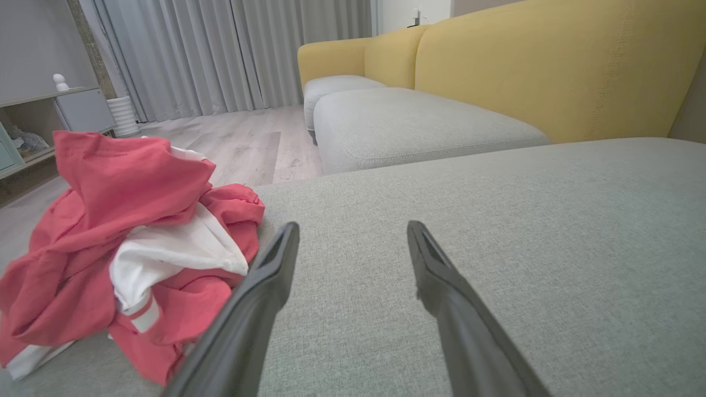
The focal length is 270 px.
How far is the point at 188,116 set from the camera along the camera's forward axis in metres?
3.39

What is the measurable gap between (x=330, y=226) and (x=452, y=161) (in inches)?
10.28

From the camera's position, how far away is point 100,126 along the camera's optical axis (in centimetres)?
215.9

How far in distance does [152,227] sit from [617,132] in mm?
944

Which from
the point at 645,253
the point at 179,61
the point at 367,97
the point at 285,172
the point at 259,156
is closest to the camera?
the point at 645,253

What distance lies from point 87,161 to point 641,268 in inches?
17.15

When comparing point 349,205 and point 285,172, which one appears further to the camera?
point 285,172

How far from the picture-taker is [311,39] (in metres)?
3.25

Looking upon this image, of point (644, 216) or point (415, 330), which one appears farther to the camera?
point (644, 216)

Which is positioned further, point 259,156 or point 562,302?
point 259,156

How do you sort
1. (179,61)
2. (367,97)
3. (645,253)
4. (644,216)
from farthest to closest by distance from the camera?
(179,61)
(367,97)
(644,216)
(645,253)

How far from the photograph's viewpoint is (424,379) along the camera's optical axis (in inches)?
6.35

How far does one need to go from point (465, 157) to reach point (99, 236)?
47.0 cm

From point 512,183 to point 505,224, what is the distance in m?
0.10

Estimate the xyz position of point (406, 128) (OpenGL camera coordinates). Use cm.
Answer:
(14.2, 21.9, -71.8)

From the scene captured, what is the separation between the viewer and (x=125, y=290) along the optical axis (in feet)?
0.48

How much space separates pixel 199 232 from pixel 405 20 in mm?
2749

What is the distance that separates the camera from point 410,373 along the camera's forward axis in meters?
0.17

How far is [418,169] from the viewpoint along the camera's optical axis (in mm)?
428

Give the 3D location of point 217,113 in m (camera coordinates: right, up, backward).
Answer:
(-1.754, 1.248, -3.424)

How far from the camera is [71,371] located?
18.3cm

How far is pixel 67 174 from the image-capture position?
17.9 centimetres

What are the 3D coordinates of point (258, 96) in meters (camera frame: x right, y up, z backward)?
(-1.218, 1.471, -3.444)
